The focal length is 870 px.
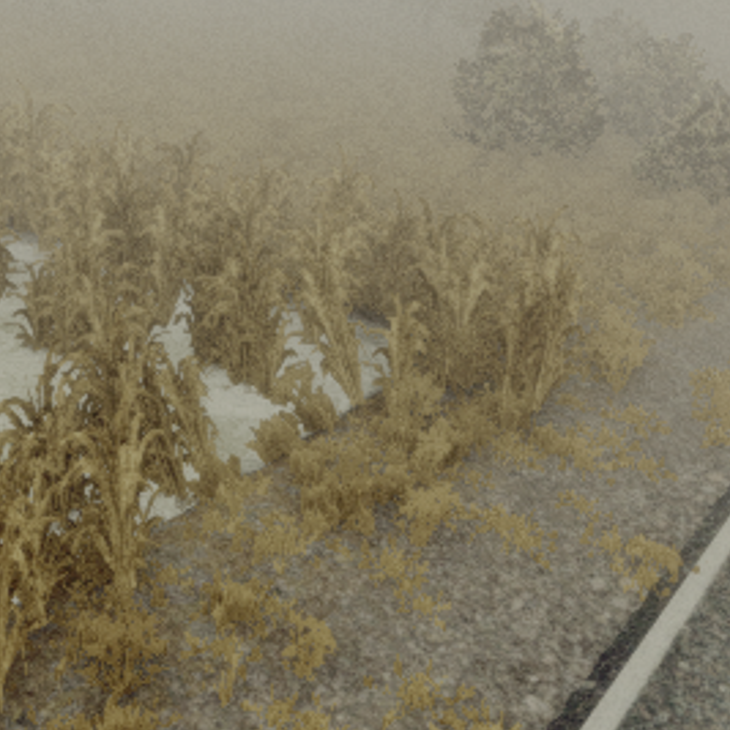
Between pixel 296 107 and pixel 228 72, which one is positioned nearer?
pixel 296 107

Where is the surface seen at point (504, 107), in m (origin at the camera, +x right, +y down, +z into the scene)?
(3.39, -6.41, 21.10)

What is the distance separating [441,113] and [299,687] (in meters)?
21.6

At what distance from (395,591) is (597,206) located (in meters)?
12.4

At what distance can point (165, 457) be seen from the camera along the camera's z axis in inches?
316

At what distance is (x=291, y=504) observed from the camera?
785 centimetres

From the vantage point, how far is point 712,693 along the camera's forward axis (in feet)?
21.3

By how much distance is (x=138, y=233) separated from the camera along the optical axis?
36.5ft

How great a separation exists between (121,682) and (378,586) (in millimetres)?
2135

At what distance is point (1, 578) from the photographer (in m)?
5.07

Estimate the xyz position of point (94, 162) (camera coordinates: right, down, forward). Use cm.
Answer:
(-368, -276, 1133)

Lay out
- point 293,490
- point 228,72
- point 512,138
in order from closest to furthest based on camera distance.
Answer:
point 293,490
point 512,138
point 228,72

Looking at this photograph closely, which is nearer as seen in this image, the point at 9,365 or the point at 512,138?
the point at 9,365

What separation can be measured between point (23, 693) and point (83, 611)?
593 mm

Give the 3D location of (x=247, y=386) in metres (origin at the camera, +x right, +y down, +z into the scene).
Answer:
(-1.37, 0.19, 10.08)

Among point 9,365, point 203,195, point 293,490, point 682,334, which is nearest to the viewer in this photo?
point 293,490

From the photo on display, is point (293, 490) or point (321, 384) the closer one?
point (293, 490)

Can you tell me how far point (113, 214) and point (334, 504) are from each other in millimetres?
5386

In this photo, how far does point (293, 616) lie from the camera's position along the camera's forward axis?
6.14m

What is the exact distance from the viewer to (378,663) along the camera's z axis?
6436 mm

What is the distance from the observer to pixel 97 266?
9459 millimetres
